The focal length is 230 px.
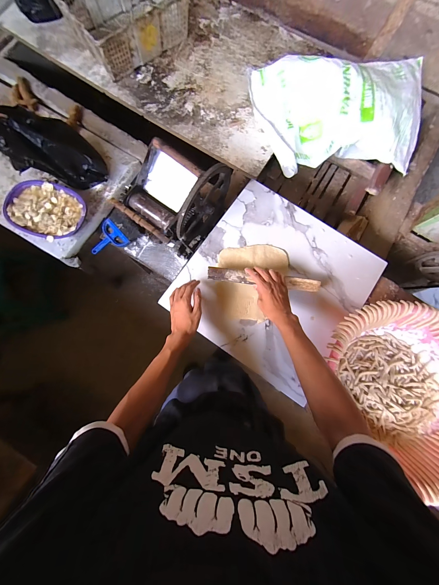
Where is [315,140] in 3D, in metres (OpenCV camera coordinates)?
(0.395, -0.625, 0.925)

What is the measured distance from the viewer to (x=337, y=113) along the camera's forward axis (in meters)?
0.85

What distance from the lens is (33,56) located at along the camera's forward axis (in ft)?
3.45

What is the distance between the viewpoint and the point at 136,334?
1645 millimetres

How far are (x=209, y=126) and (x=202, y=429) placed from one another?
3.802 feet

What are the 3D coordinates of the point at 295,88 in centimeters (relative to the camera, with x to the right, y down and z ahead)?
(29.8, -80.1, 88.4)

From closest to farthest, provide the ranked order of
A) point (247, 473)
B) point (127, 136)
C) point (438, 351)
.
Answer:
point (247, 473), point (438, 351), point (127, 136)

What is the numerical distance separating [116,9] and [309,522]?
186.4cm

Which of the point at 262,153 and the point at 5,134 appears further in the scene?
the point at 262,153

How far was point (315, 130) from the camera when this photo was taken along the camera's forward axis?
2.987 ft

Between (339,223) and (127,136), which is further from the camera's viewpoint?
(339,223)

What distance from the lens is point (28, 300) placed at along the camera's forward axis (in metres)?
1.43

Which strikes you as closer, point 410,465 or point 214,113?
point 410,465

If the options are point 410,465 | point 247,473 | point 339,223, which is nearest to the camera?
point 247,473

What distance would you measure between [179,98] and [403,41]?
1.03m

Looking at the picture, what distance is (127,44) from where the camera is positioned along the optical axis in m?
0.93

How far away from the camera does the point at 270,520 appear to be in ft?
0.77

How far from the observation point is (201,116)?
3.332ft

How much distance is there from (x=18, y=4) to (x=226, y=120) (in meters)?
1.07

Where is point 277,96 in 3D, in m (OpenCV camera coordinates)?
(0.234, -0.791, 0.912)

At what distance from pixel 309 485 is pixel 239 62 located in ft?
5.10

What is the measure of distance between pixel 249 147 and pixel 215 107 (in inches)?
9.98

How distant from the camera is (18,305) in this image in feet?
4.62
